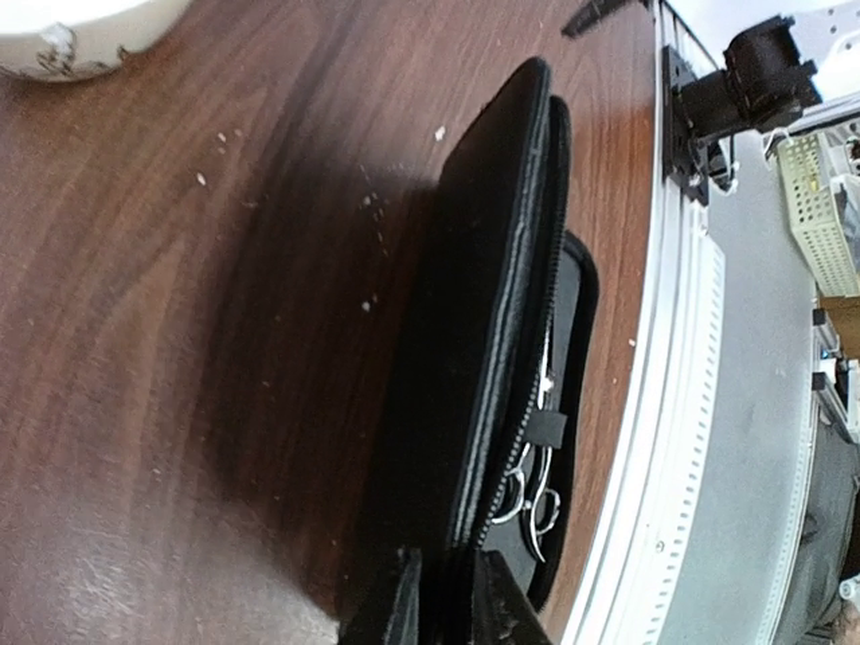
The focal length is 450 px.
Hit the white bowl seen at (109,23) from its right side, as seen in the image: would it move toward the picture's middle?
no

If you faced the camera, which of your ears, left or right, would be nearer to the white bowl seen at (109,23)?
right

